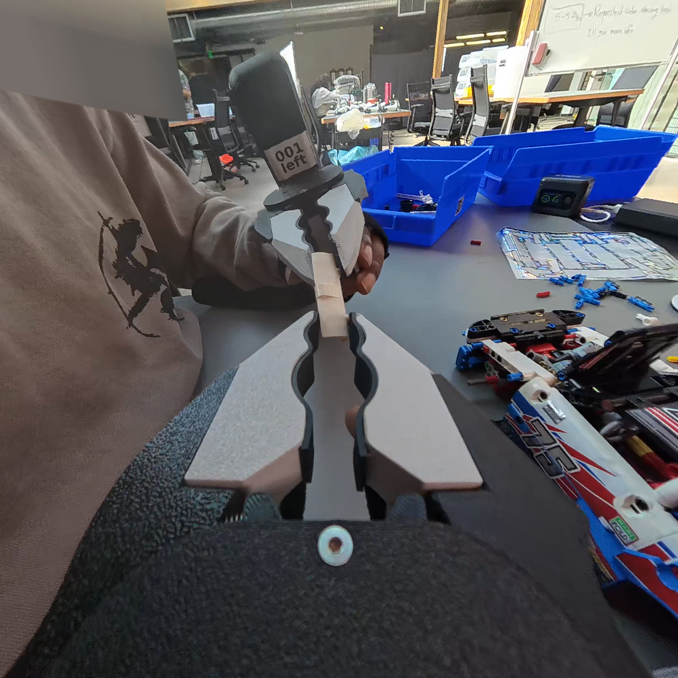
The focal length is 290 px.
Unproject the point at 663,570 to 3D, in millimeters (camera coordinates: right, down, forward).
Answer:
(128, 92, 116)

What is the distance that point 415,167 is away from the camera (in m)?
0.658

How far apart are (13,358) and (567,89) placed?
4801 mm

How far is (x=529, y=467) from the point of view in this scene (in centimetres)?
6.6

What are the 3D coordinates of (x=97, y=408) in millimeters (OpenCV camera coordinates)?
(-154, 44, 184)

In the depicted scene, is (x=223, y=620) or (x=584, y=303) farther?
(x=584, y=303)

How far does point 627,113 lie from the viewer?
8.800ft

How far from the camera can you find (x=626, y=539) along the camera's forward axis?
0.132 metres

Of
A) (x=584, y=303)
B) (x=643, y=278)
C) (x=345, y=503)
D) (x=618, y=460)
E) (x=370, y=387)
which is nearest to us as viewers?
(x=370, y=387)

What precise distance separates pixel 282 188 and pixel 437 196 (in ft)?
1.722

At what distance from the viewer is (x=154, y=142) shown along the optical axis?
283.2 cm

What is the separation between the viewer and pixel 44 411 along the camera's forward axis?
155 millimetres

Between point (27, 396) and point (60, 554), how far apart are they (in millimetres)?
81

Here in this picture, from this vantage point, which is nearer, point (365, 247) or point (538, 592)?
point (538, 592)

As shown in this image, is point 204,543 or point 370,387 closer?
point 204,543

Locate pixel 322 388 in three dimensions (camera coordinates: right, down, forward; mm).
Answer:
(-15, 44, 257)

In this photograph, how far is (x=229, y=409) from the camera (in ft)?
0.263

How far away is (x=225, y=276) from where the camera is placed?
0.389 metres

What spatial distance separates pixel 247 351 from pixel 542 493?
281 millimetres

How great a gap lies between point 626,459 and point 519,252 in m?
0.353

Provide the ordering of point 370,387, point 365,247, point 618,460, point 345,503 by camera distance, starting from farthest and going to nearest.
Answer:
point 365,247, point 345,503, point 618,460, point 370,387

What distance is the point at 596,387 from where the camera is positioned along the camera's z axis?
17.5 centimetres

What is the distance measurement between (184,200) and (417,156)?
530 millimetres
